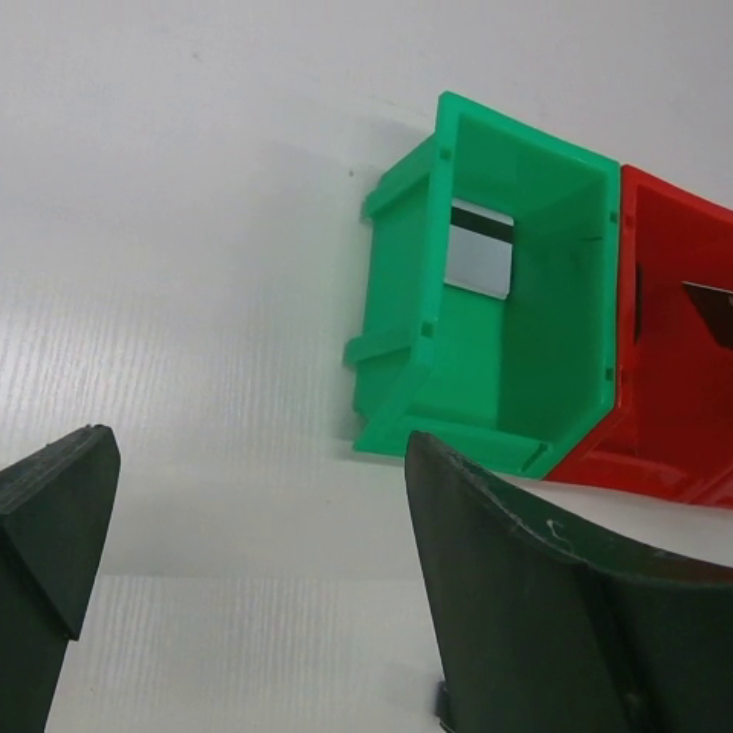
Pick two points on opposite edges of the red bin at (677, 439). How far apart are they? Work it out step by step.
Physical span ≈ 18.1 cm
Opposite edges: (652, 495), (723, 208)
Span in pixels = sqrt((723 - 652)^2 + (495 - 208)^2) = 296 px
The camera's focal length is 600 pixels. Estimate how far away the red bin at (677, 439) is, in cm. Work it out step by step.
Depth = focal length * physical span / span in pixels = 600 * 18.1 / 296 = 36.7 cm
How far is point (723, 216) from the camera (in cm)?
35.8
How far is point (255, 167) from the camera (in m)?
0.339
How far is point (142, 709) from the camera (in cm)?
28.3
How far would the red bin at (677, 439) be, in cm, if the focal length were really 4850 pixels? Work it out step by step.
Depth = focal length * physical span / span in pixels = 4850 * 18.1 / 296 = 296.6 cm
